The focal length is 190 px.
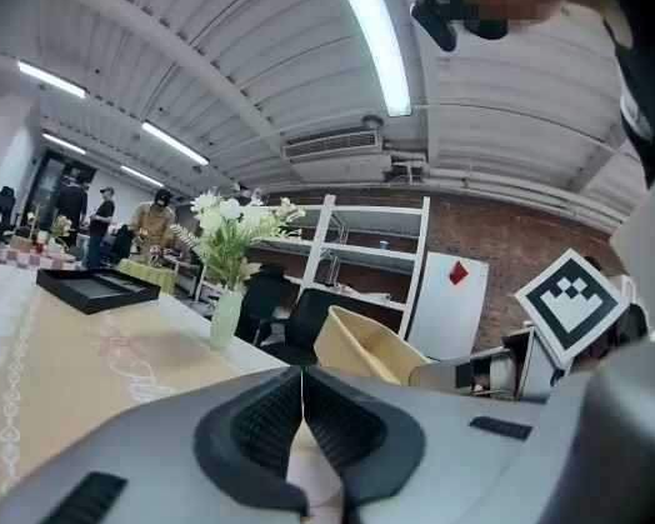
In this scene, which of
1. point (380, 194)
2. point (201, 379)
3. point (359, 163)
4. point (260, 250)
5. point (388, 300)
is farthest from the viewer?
point (260, 250)

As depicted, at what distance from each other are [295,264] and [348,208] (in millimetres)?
1205

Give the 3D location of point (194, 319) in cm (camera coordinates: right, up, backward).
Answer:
(-36.6, -15.8, -43.1)

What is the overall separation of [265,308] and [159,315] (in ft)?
4.486

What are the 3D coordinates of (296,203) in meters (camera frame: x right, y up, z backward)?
(-0.492, 0.982, -3.053)

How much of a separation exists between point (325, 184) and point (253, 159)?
144.1 cm

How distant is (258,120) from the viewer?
196.2 cm

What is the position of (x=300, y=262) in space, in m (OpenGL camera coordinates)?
(-0.387, 0.002, -2.721)

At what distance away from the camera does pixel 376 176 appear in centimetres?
236.3

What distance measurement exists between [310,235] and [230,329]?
247.5cm

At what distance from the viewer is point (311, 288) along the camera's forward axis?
1775mm

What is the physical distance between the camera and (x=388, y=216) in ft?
6.106

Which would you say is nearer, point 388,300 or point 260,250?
point 388,300

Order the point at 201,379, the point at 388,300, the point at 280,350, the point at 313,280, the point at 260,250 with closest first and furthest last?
the point at 201,379, the point at 280,350, the point at 388,300, the point at 313,280, the point at 260,250

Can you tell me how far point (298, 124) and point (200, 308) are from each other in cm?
282.4

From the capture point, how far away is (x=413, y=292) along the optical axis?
4.833 feet

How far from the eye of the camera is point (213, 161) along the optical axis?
315.9 centimetres

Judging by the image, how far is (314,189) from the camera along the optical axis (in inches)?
117.30

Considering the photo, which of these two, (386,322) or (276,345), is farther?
(386,322)

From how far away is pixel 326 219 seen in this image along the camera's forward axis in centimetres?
199.5

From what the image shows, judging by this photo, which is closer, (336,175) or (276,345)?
(276,345)

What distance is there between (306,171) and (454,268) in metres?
2.220

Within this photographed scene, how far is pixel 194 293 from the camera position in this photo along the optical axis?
10.304 feet
